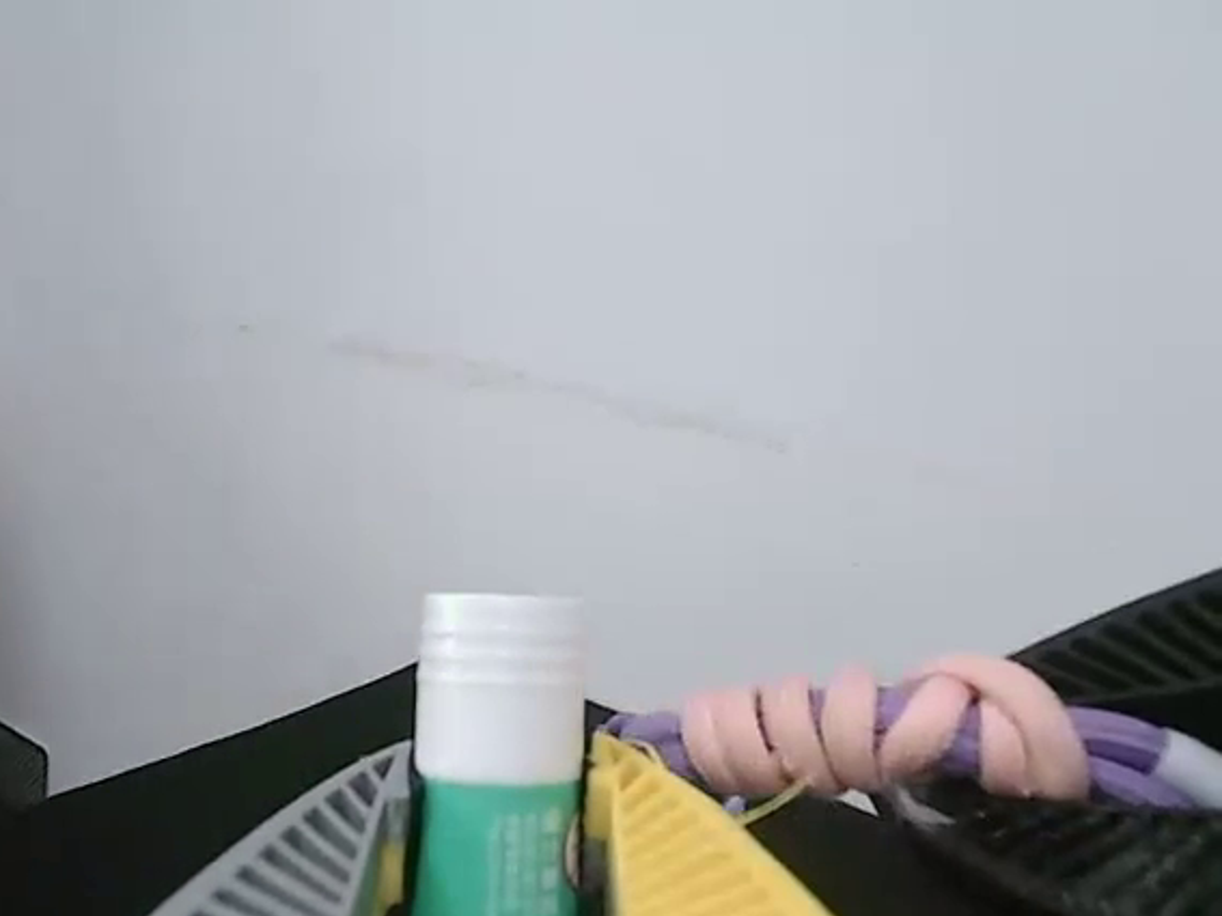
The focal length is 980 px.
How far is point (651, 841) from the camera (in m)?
0.095
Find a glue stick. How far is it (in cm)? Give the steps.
Location: (496, 863)
Opposite edges: (416, 813), (577, 815)
Apparent span = √((577 - 416)² + (815 - 813)²) = 161 px
True span ≈ 1.8 cm
Distance = focal length × true span / apparent span = 980 × 1.8 / 161 = 11.0 cm
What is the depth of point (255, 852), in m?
0.092
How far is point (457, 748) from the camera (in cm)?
11.0
